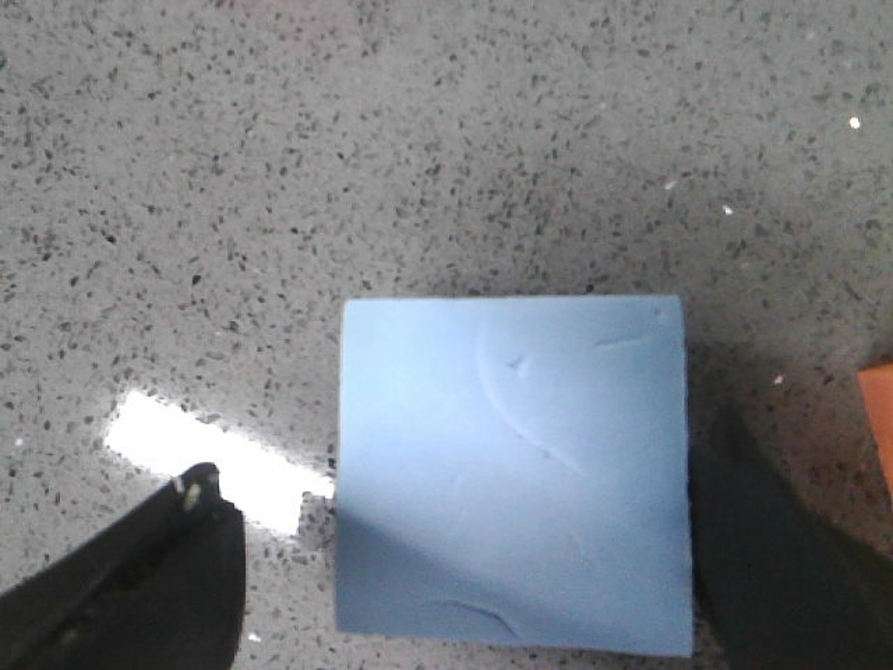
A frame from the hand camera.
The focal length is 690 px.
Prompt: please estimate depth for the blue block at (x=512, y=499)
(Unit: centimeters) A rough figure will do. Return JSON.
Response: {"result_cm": 12}

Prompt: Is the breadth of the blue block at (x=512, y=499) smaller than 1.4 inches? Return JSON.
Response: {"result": false}

